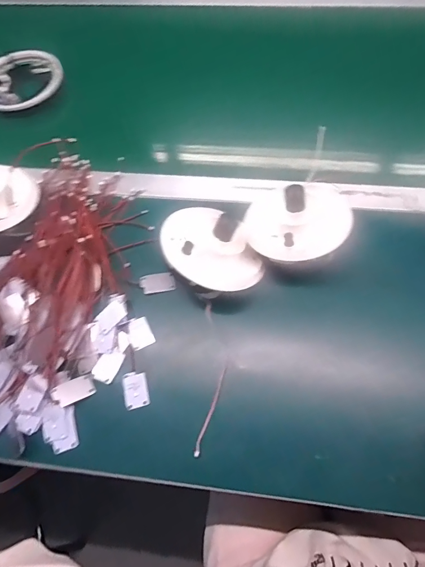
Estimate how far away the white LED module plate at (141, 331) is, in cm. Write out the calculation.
Edges: (132, 318), (145, 347)
True size ≈ 3.8 cm
Size in pixels = sqrt((145 - 132)^2 + (347 - 318)^2) = 32 px
Focal length ≈ 370 px
Depth = focal length * true size / size in pixels = 370 * 3.8 / 32 = 43.9 cm
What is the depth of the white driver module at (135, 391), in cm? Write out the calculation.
Edges: (132, 371), (138, 408)
True size ≈ 4.2 cm
Size in pixels = sqrt((138 - 132)^2 + (408 - 371)^2) = 37 px
Depth = focal length * true size / size in pixels = 370 * 4.2 / 37 = 42.0 cm
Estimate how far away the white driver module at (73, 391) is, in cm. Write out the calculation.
Edges: (52, 398), (94, 384)
True size ≈ 5.0 cm
Size in pixels = sqrt((94 - 52)^2 + (398 - 384)^2) = 44 px
Depth = focal length * true size / size in pixels = 370 * 5.0 / 44 = 42.0 cm
